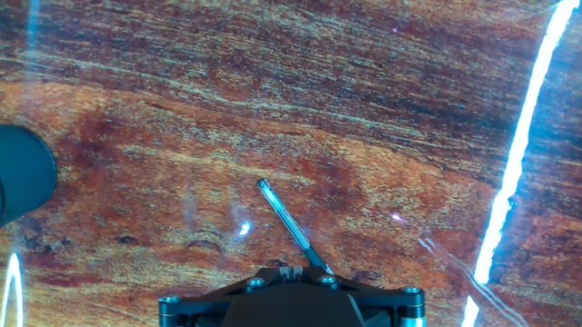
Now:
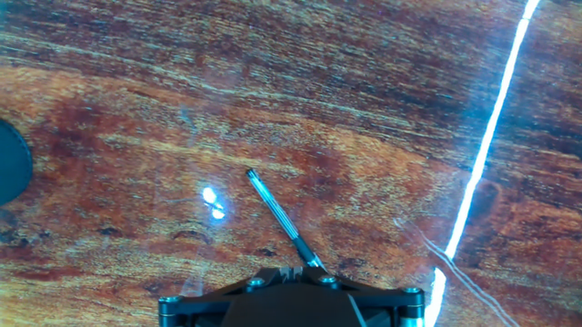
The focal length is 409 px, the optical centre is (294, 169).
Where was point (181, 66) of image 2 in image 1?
[195, 80]
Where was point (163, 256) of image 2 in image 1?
[177, 265]
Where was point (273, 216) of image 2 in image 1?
[284, 226]
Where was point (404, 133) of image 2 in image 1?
[416, 144]
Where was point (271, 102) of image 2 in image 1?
[282, 113]
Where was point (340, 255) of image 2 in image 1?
[353, 268]
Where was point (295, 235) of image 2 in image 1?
[306, 246]
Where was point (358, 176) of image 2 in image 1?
[370, 187]
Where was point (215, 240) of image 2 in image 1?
[227, 249]
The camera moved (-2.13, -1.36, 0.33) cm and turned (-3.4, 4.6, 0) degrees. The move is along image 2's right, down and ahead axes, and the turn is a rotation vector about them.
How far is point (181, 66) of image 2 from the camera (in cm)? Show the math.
Same point in image 1: (195, 80)
Lens distortion: small
Without the rotation = (195, 80) rotated by (3.4, -4.6, 0) degrees = (158, 52)
Disparity in x = 158 − 181 = -23 px
Pixels from centre = 158 − 294 = -136 px
Depth = (focal length × move right − pixels from centre × move ahead) / disparity = (409 × (-2.13) − (-136) × 0.33) / (-23) = (-871.17 − (-44.88)) / (-23) = -826.29 / (-23) = 35.9 cm
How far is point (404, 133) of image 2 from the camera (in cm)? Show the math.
Same point in image 1: (416, 144)
Lens distortion: small
Without the rotation = (416, 144) rotated by (3.4, -4.6, 0) degrees = (382, 120)
Disparity in x = 382 − 404 = -22 px
Pixels from centre = 382 − 294 = 88 px
Depth = (focal length × move right − pixels from centre × move ahead) / disparity = (409 × (-2.13) − 88 × 0.33) / (-22) = (-871.17 − 29.04) / (-22) = -900.21 / (-22) = 40.9 cm
